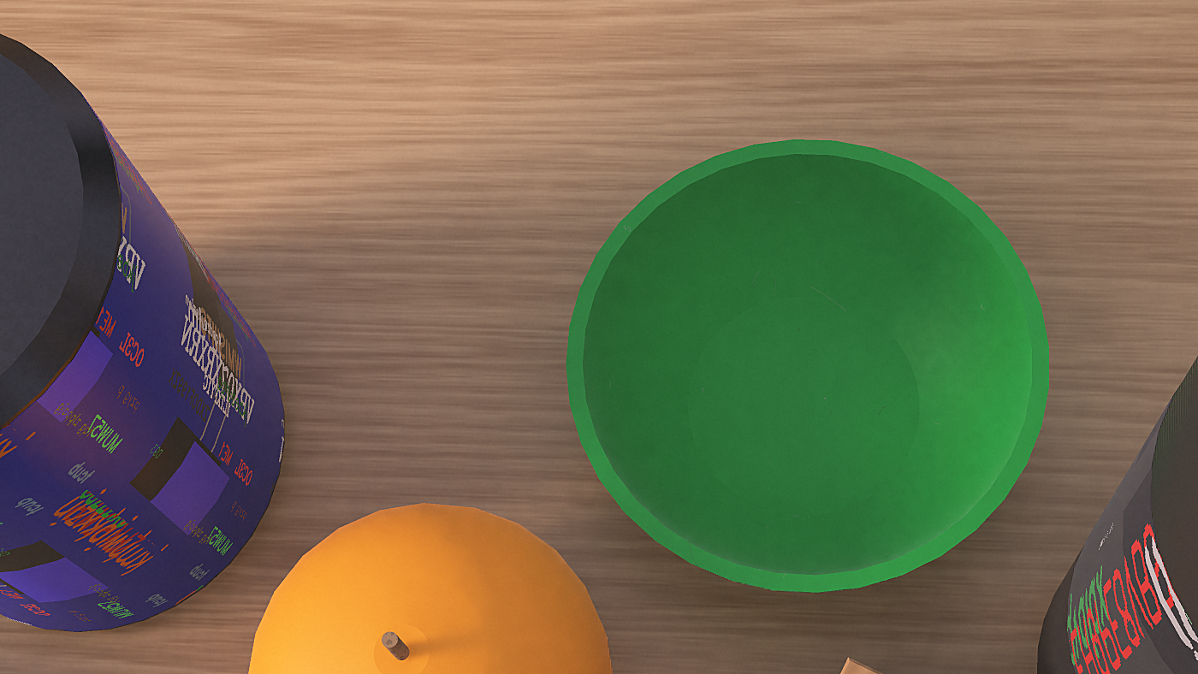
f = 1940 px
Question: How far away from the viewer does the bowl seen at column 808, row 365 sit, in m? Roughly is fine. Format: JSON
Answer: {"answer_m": 0.37}

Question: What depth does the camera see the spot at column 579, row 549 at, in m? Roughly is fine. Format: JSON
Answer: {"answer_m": 0.37}

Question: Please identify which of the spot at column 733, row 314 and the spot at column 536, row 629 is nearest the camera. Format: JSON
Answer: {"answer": "spot at column 536, row 629"}

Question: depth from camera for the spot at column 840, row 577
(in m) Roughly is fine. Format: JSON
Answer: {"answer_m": 0.33}

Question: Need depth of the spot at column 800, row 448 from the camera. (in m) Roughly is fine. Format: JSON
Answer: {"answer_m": 0.37}

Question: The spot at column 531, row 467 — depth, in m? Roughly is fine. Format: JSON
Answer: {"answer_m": 0.38}

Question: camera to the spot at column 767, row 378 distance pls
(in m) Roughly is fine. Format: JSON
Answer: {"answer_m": 0.37}

